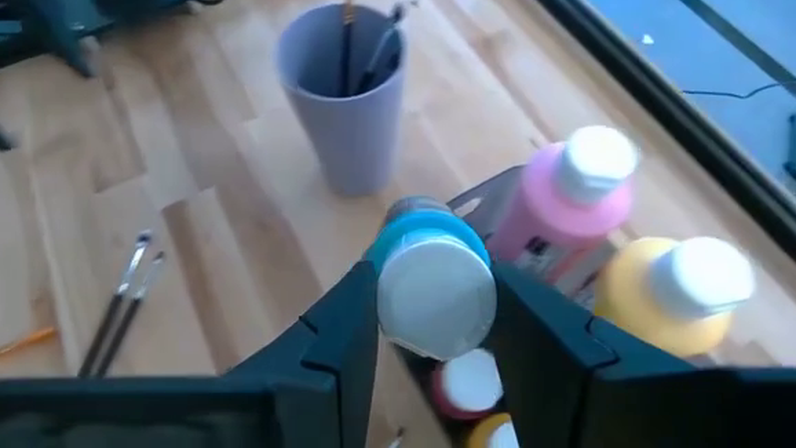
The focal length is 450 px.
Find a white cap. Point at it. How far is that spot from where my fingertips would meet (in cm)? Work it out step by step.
Where the fingertips would meet: pixel (437, 275), depth ≈ 10.9 cm
White cap: pixel (703, 277), depth ≈ 15.6 cm
Ahead = object depth - fingertip depth = 15.6 - 10.9 = 4.7 cm
Right of the fingertips ≈ 9.8 cm
Down from the fingertips ≈ 0.9 cm
Distance = sqrt(ahead^2 + right^2 + down^2) = sqrt(4.7^2 + 9.8^2 + 0.9^2) = 10.9 cm
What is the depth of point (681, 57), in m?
1.52
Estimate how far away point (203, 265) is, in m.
0.33
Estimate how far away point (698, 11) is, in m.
1.62
